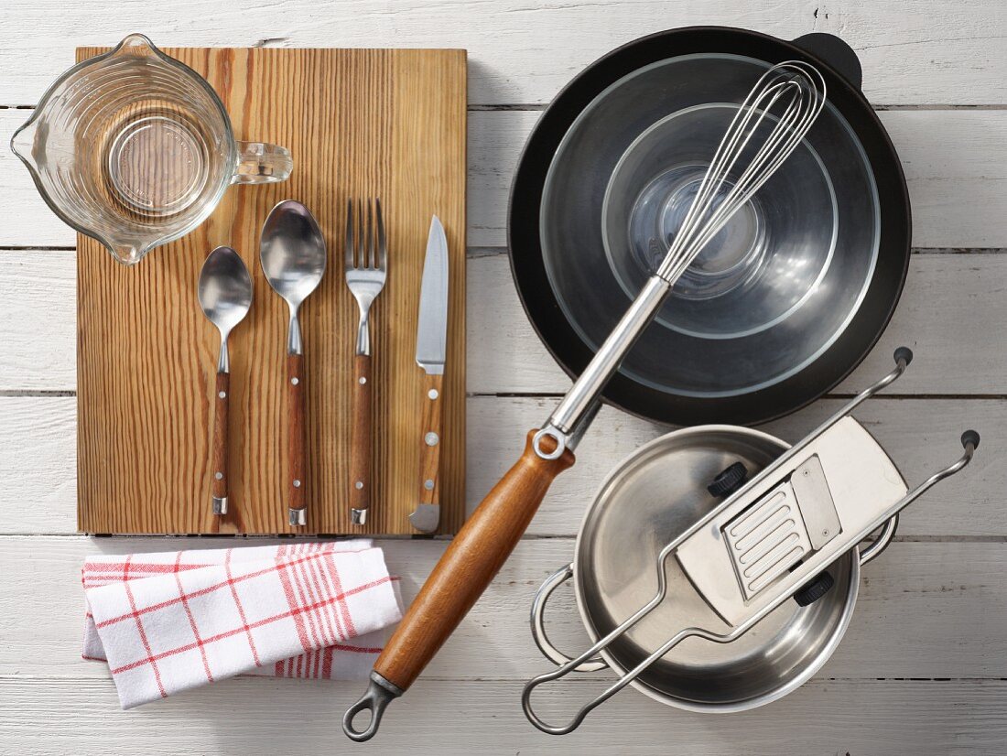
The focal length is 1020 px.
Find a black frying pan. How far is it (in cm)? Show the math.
Location: (876, 287)
Endpoints: (511, 242), (906, 211)
Size in pixels = sqrt((906 - 511)**2 + (242 - 211)**2) = 396 px
True size ~ 24.9 cm
Depth = focal length * true size / size in pixels = 1020 * 24.9 / 396 = 64.1 cm
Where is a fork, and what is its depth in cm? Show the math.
Location: (365, 294)
Endpoints: (360, 523), (365, 200)
Size in pixels = sqrt((365 - 360)**2 + (523 - 200)**2) = 323 px
True size ~ 20.8 cm
Depth = focal length * true size / size in pixels = 1020 * 20.8 / 323 = 65.7 cm
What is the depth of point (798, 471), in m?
0.61
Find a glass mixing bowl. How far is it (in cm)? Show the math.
Location: (742, 264)
Endpoints: (567, 132), (842, 329)
Size in pixels = sqrt((842 - 567)**2 + (329 - 132)**2) = 338 px
True size ~ 21.7 cm
Depth = focal length * true size / size in pixels = 1020 * 21.7 / 338 = 65.5 cm
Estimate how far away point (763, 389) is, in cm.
65.0
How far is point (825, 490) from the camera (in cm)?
61.0
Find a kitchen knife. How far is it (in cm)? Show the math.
Location: (433, 372)
Endpoints: (427, 530), (436, 219)
Size in pixels = sqrt((436 - 427)**2 + (530 - 219)**2) = 311 px
True size ~ 20.1 cm
Depth = focal length * true size / size in pixels = 1020 * 20.1 / 311 = 65.9 cm
